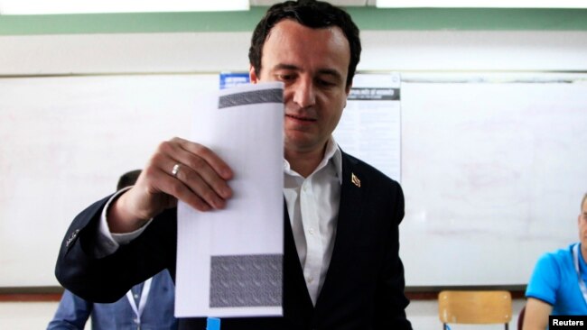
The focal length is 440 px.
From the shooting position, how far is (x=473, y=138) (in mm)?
2594

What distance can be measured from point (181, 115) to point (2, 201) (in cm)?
116

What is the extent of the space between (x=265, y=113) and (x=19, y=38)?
2752mm

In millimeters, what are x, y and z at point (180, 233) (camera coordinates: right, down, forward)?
(-146, 89, 565)

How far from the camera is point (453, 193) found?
2.57m

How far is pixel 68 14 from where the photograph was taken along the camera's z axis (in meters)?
2.67

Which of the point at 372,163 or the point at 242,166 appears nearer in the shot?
the point at 242,166

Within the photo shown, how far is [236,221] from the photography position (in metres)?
0.54

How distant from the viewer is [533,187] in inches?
101

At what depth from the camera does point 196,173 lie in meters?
0.56

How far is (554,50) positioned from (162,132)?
241cm

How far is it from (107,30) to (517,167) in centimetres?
258

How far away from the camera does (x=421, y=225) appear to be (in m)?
2.56

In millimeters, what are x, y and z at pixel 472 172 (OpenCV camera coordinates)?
(1056, 45, 2586)

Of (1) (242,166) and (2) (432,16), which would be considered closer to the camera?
(1) (242,166)

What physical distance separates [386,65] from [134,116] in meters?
1.54

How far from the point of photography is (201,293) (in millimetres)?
542

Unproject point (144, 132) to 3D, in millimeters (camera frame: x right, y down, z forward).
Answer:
(-883, -196, 2609)

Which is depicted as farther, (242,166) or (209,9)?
(209,9)

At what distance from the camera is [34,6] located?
239cm

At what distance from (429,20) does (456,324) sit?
1.78m
